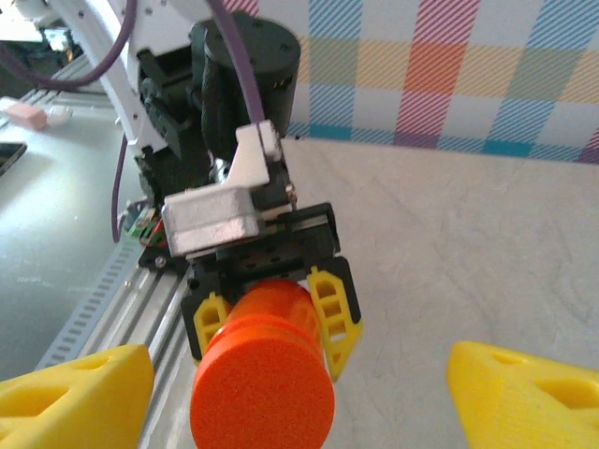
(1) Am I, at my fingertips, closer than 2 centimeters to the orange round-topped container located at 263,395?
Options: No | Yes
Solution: No
